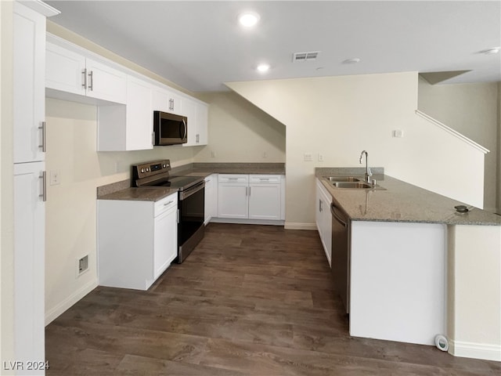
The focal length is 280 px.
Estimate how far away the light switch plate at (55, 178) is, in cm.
219.3
